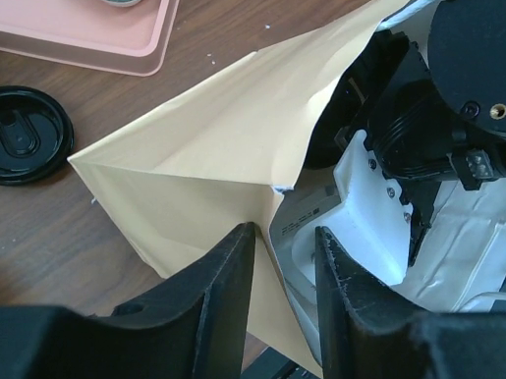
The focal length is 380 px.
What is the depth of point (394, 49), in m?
0.223
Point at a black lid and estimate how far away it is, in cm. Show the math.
Position in the image: (28, 132)
Endpoints: (28, 87), (28, 182)
Apparent size = 182 − 87 = 95 px
Real size ≈ 8.6 cm
Distance from the camera = focal length × real size / apparent size = 380 × 8.6 / 95 = 34.4 cm
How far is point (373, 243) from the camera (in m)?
0.159
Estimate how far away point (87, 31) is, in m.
0.389
